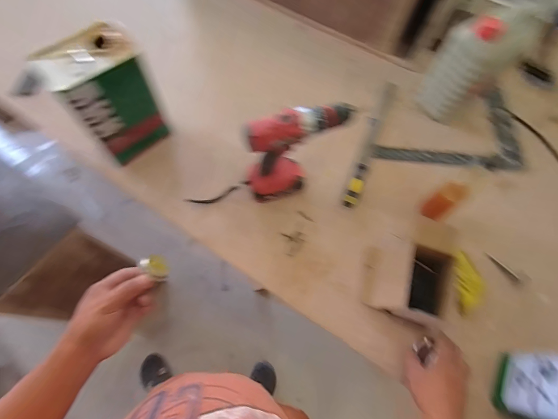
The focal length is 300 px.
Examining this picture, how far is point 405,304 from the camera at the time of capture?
1.656ft

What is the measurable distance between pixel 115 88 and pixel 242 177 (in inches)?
11.41

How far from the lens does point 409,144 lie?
75.5 cm

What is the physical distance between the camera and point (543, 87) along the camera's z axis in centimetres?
85.4

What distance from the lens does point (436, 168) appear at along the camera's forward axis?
0.68 meters

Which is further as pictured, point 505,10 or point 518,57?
point 518,57

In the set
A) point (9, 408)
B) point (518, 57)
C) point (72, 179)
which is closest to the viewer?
point (9, 408)

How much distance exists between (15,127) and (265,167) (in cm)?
168.0

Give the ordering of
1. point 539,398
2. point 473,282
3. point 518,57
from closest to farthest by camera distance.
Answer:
1. point 539,398
2. point 473,282
3. point 518,57

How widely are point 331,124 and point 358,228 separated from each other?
22.9cm

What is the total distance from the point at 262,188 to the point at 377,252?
0.27 meters

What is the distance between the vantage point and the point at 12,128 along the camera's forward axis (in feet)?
5.08

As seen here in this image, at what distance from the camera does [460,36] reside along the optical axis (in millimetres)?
661

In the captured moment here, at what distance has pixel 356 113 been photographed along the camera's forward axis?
52.8 centimetres

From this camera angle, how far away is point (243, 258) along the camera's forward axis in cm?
58.2

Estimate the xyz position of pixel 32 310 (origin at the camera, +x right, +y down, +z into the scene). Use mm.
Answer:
(-603, 248, 724)

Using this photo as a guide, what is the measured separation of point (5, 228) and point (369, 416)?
1.16 m

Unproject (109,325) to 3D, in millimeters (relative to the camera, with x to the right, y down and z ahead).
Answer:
(-218, 150, 381)

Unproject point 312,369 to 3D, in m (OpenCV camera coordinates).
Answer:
(0.125, 0.599, 1.111)

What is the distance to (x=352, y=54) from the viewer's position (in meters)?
0.76

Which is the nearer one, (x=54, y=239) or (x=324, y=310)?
(x=324, y=310)

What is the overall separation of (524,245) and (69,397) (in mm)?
812

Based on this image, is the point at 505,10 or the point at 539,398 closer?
the point at 539,398
